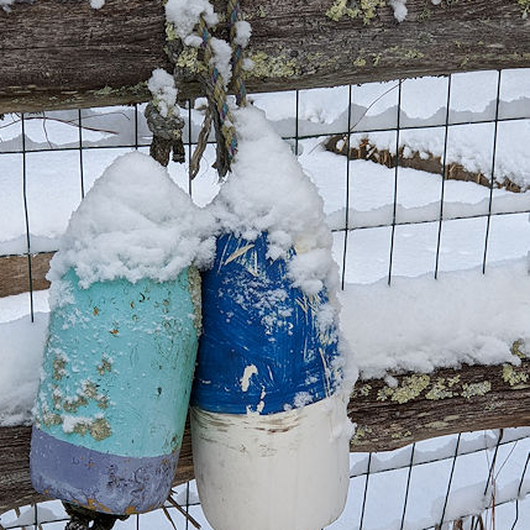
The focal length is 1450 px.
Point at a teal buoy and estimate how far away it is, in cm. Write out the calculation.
Position in the image: (120, 344)
Edges: (98, 509), (145, 158)
Apparent size = sqrt((145 - 98)**2 + (509 - 158)**2) = 354 px
Real size ~ 30.0 cm
Depth = focal length * real size / apparent size = 1450 * 30.0 / 354 = 122.9 cm
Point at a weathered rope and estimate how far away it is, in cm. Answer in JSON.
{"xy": [222, 90], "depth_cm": 125.6}
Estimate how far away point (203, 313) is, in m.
1.271
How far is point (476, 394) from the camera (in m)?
1.627
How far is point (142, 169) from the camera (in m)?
1.232
